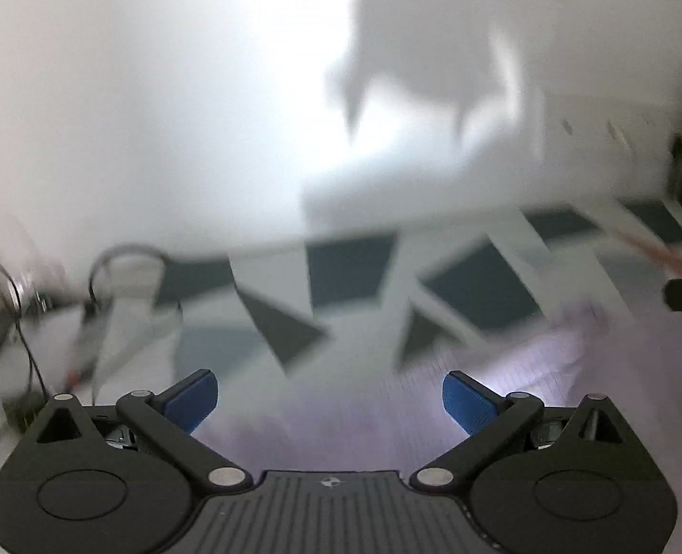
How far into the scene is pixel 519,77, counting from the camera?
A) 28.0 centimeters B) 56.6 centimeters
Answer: A)
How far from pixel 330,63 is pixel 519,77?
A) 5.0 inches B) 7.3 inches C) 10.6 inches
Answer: B)
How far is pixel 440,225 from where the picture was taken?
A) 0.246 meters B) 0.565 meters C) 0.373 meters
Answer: C)
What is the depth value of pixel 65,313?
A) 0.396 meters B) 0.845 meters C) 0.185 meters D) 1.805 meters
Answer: A)
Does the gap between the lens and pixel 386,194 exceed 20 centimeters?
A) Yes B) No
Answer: A)
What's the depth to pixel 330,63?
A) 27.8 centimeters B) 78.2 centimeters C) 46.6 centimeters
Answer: A)
